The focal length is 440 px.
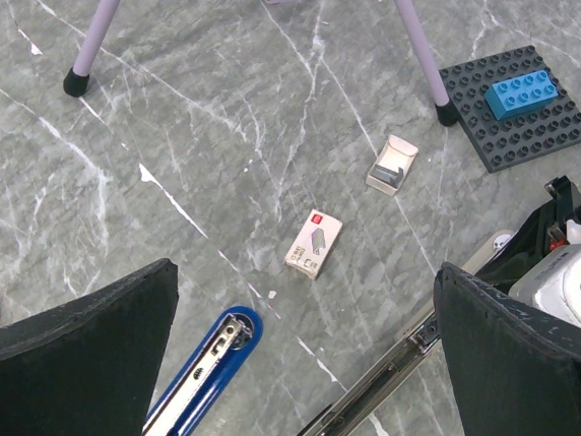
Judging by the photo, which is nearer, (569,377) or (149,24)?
(569,377)

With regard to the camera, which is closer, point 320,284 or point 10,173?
point 320,284

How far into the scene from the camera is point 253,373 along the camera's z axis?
1.149 feet

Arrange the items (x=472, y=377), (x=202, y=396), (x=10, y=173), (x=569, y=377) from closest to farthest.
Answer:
(x=569, y=377) < (x=472, y=377) < (x=202, y=396) < (x=10, y=173)

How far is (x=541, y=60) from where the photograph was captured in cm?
46.5

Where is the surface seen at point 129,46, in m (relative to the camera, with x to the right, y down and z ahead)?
(-0.170, -0.182, 0.476)

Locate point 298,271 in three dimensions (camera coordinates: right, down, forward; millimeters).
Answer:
(8, 47, 382)

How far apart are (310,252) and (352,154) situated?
116 mm

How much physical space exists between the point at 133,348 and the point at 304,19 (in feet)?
1.52

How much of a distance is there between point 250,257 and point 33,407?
0.31 metres

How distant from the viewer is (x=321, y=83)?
46.1 centimetres

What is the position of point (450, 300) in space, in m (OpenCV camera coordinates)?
(0.048, 0.024, 0.127)

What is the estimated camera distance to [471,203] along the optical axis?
16.08 inches

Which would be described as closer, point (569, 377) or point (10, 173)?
point (569, 377)

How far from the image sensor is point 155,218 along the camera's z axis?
40.1 centimetres

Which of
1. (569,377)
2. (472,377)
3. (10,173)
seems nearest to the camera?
(569,377)

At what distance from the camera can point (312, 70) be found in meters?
0.47

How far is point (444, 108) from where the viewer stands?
425 mm

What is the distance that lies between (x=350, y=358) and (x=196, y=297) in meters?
0.14

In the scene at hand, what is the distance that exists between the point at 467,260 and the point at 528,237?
95mm

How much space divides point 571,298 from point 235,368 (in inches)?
9.88

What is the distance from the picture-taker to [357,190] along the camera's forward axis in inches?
16.27

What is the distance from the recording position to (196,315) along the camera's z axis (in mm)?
368
